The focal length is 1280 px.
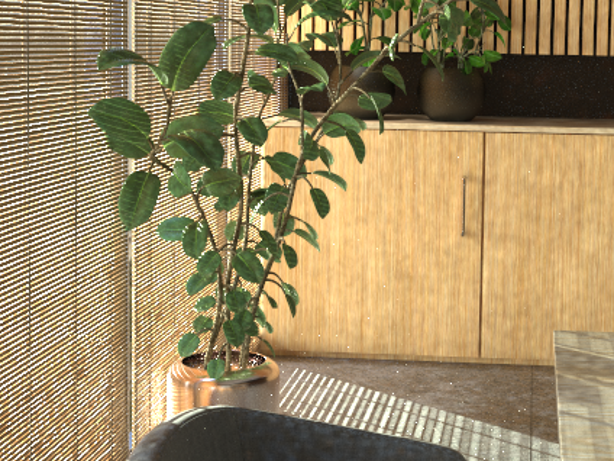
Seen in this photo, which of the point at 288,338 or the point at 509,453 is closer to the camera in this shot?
the point at 509,453

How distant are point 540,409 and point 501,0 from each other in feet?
7.88

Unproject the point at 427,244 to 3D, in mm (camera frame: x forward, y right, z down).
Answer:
(6766, 639, 72)

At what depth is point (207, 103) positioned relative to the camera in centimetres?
559

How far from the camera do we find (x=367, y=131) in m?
6.74

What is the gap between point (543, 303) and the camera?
671 cm

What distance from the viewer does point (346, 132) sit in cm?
484

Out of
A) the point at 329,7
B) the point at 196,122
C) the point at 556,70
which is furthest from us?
the point at 556,70

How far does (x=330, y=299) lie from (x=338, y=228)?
1.26 feet

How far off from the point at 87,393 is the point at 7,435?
0.63 metres

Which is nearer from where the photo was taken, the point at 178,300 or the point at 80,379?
the point at 80,379

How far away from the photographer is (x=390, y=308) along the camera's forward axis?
6852 millimetres

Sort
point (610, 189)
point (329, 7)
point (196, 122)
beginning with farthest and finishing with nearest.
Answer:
point (610, 189) > point (329, 7) > point (196, 122)

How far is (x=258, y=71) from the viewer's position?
264 inches

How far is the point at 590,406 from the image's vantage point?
9.03 feet

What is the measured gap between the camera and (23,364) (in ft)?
12.4

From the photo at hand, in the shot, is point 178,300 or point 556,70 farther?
point 556,70

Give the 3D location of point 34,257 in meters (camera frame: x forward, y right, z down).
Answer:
(3.82, -0.78, 0.07)

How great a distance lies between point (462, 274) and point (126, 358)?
8.26ft

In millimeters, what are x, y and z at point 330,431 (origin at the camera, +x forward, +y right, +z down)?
(2797, 54, 429)

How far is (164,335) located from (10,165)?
170 centimetres

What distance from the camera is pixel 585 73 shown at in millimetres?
7277

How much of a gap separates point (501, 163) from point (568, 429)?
13.6 ft
